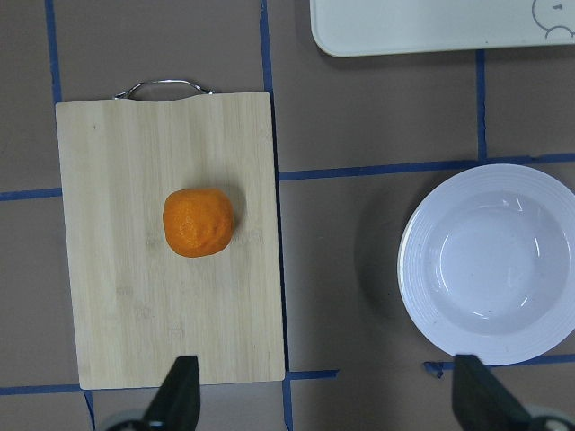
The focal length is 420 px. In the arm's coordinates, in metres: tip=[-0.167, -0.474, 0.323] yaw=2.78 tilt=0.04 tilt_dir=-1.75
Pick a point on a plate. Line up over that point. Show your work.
Plate: at (490, 266)
Where the gripper would land: (302, 246)
Offset right in the image ≈ 0.220 m
Offset up in the image ≈ -0.027 m
Image right, in the arm's axes = (cos(yaw), sin(yaw)) = (cos(2.78), sin(2.78)) = (-0.935, 0.354)
Image up, in the arm's axes = (-sin(yaw), cos(yaw)) = (-0.354, -0.935)
Move = offset right × image right + offset up × image up = 0.220 × (-0.935, 0.354) + (-0.027) × (-0.354, -0.935) = (-0.196, 0.103) m
Goal = tip + move = (-0.167, -0.474) + (-0.196, 0.103) = (-0.363, -0.371) m
Distance to move = √((-0.196)² + 0.103²) = 0.221 m
Lined up already (within 0.02 m)? 0.221 ≥ 0.02, so no
